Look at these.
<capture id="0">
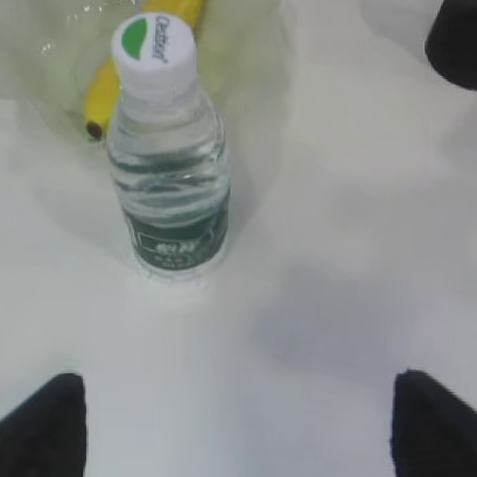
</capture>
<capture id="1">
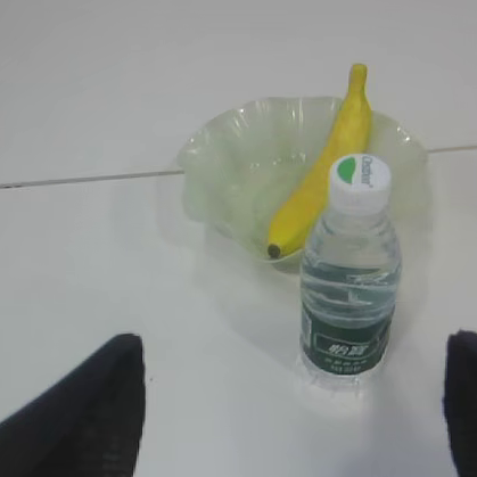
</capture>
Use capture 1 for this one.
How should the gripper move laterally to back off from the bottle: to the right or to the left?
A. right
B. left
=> B
